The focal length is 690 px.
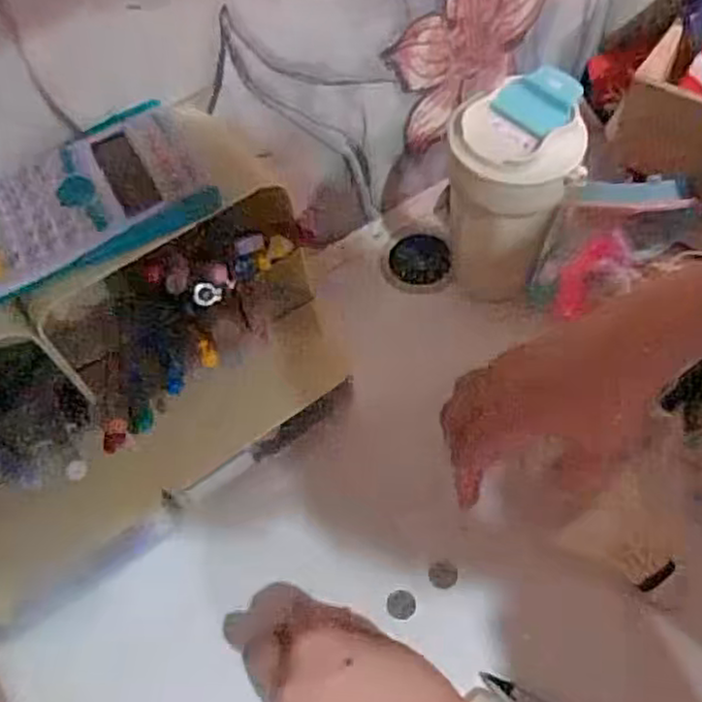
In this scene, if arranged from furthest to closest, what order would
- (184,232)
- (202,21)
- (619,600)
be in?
(619,600), (202,21), (184,232)

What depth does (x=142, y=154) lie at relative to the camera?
35.6cm

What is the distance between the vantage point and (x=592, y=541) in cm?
45.5

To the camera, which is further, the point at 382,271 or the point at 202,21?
the point at 382,271

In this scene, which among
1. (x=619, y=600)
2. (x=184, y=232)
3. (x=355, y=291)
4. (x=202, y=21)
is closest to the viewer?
(x=184, y=232)

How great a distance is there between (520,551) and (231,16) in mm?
375

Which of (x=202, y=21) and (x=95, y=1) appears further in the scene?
(x=202, y=21)

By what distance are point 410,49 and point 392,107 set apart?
0.041m

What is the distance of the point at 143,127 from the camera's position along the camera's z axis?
0.364 meters

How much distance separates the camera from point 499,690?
402 millimetres

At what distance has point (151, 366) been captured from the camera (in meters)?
0.364

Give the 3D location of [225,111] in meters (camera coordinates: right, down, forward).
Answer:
(-0.077, -0.148, 0.436)

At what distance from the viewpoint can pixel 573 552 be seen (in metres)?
0.453

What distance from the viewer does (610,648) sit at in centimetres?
41.7

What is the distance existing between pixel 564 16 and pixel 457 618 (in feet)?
1.542

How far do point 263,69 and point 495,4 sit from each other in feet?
0.628

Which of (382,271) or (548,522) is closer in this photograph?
(548,522)

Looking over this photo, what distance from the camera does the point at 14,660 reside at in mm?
425

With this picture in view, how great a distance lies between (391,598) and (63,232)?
0.295 metres

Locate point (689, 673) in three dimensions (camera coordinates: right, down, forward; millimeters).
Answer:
(209, 199, 407)

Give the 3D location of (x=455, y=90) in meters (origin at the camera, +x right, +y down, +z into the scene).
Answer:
(0.082, -0.203, 0.545)

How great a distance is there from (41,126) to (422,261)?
30.6 centimetres

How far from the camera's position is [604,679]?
406 millimetres
